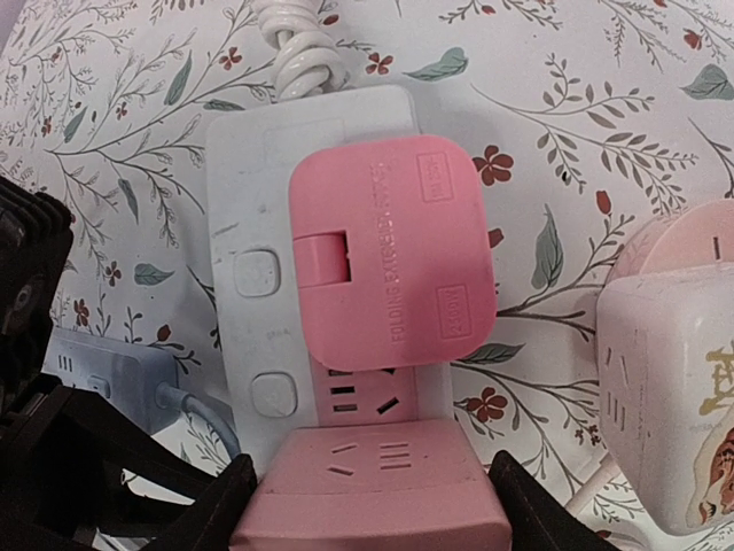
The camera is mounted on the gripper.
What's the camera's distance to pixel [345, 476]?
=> About 9 cm
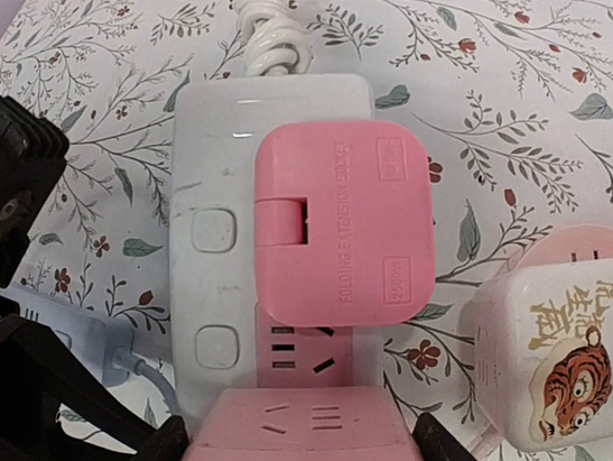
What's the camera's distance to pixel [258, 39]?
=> About 16 cm
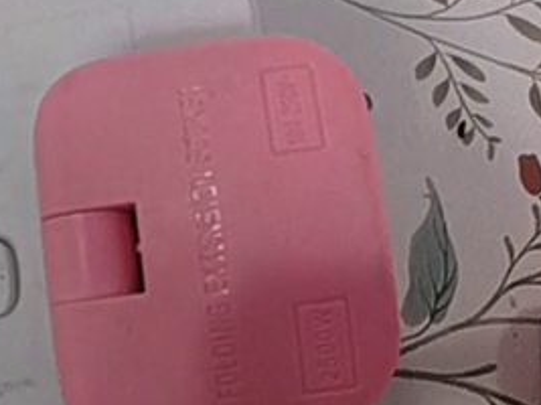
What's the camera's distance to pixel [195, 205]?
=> About 11 cm
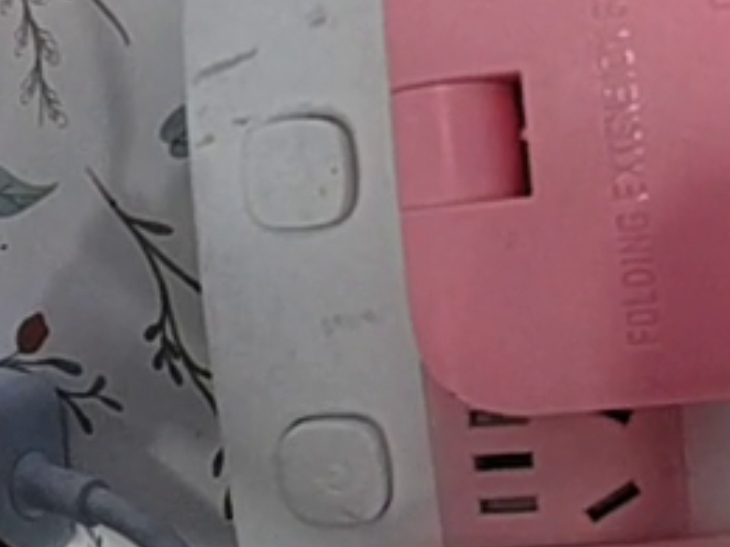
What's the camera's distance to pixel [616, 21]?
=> About 10 cm
